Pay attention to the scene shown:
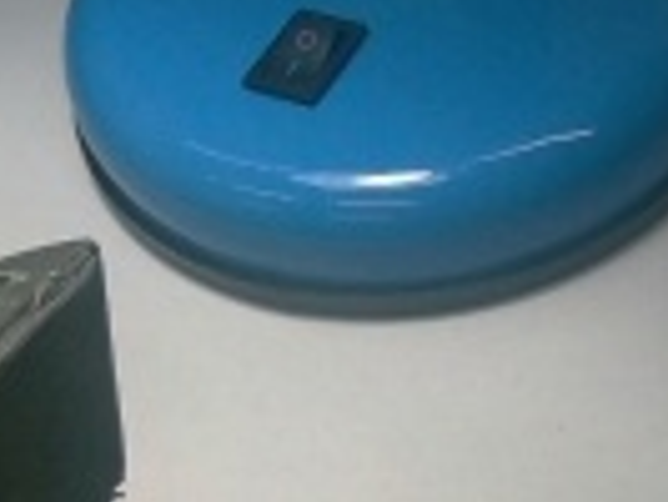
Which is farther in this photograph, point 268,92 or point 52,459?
point 268,92

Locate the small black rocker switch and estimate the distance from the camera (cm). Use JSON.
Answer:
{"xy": [298, 52], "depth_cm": 20.6}

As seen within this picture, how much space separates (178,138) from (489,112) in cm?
5.6

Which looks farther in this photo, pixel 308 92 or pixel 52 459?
pixel 308 92

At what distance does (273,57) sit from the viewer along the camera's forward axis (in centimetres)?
20.6

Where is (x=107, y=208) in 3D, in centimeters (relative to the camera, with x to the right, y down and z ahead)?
(-4.5, -0.8, 22.7)

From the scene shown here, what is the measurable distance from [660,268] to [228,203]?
77 millimetres

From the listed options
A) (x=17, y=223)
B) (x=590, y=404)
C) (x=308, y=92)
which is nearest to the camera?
(x=590, y=404)

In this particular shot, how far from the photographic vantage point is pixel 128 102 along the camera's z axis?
210mm

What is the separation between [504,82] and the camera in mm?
194

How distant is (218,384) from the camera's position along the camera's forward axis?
196 millimetres

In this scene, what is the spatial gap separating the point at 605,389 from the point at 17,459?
0.119m

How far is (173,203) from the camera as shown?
0.665 feet

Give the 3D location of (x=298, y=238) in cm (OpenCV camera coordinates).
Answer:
(-0.5, -0.2, 19.1)

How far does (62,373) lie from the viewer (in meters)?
0.090

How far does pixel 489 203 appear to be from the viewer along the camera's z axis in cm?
18.5

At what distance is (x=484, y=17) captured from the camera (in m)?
0.204

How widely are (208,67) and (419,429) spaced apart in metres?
0.079
